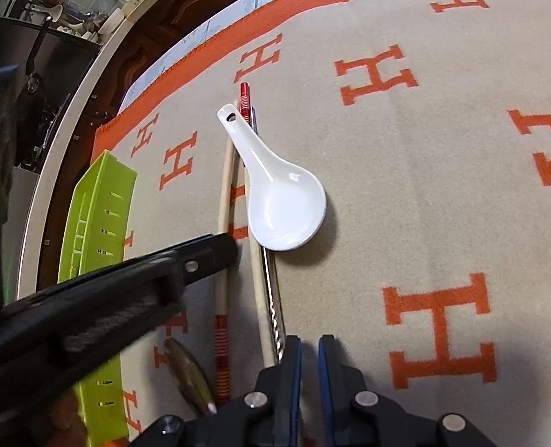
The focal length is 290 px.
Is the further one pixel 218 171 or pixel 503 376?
pixel 218 171

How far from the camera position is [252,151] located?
16.5 centimetres

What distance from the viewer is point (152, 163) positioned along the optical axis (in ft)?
0.898

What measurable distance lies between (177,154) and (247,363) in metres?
0.190

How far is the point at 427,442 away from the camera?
0.052m

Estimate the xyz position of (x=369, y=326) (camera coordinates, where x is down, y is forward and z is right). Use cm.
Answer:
(4.3, 11.0, 4.0)

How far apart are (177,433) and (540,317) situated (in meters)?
0.133

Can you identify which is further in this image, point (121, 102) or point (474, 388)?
point (121, 102)

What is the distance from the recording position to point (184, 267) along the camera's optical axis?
0.124 metres

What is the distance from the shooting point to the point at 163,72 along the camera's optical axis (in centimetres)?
35.7

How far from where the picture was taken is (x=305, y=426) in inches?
4.32

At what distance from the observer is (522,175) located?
89 mm

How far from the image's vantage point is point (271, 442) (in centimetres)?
5.9

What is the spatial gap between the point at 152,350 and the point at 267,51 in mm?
267

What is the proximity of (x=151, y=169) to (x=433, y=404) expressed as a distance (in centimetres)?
29.8

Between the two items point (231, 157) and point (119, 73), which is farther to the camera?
point (119, 73)

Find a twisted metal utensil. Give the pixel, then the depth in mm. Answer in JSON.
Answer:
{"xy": [275, 307], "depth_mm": 136}

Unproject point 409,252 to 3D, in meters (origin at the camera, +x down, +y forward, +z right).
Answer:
(0.011, 0.111, 0.056)
